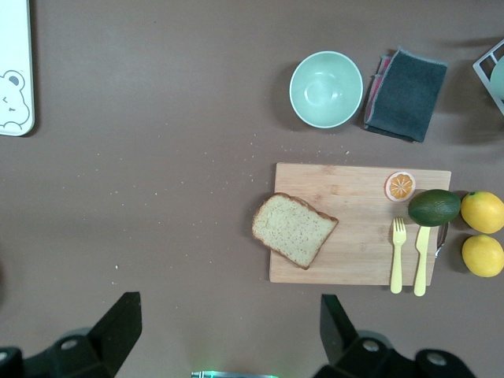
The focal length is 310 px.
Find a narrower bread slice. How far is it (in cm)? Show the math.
Position in the image: (287, 224)
Edge pixels: (260, 207), (321, 244)
Size in pixels = √((321 − 260)² + (244 − 207)²) = 71 px
Actual size ≈ 13.6 cm
Distance from the camera = focal length × actual size ÷ size in pixels = 310 × 13.6 ÷ 71 = 59.4 cm
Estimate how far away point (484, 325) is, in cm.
65.6
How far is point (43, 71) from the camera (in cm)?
52.6
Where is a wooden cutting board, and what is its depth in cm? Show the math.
Position in the image: (354, 256)
Edge pixels: (357, 284), (362, 167)
Size in pixels = √((362 − 357)² + (284 − 167)²) = 117 px
Actual size ≈ 23.8 cm
Distance from the camera = focal length × actual size ÷ size in pixels = 310 × 23.8 ÷ 117 = 63.1 cm
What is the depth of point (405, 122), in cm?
53.7
